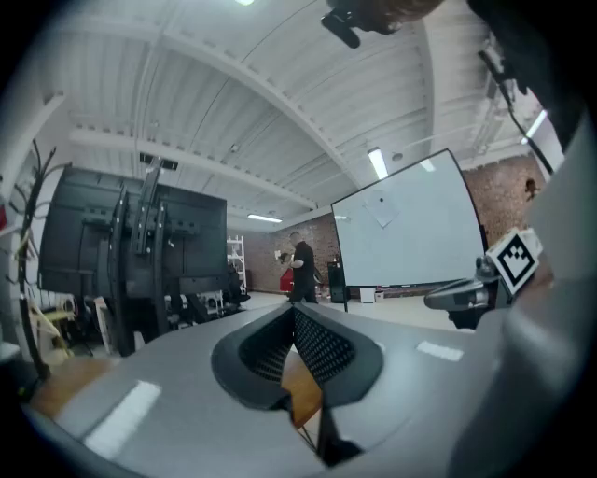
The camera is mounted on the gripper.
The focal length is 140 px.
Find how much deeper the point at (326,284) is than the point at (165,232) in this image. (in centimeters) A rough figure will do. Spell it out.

three hundred twenty-four centimetres

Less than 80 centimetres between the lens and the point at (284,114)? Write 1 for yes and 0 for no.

0

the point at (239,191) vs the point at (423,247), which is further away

the point at (239,191)

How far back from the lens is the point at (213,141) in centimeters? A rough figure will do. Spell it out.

one hundred sixty centimetres

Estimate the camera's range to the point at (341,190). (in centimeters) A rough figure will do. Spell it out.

three hundred forty-eight centimetres

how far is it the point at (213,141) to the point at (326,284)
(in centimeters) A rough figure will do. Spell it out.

four hundred centimetres

